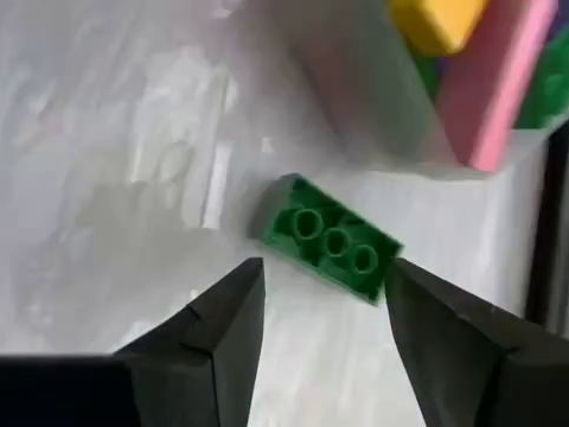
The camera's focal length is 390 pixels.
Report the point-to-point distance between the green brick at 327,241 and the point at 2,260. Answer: 5.0 inches.
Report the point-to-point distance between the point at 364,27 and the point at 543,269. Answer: 7.8 inches.
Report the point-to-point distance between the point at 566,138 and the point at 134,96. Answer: 10.2 inches.
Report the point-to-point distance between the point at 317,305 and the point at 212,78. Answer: 4.6 inches.
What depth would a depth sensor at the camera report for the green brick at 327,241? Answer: 6.8 inches.
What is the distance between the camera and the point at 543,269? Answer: 9.5 inches.
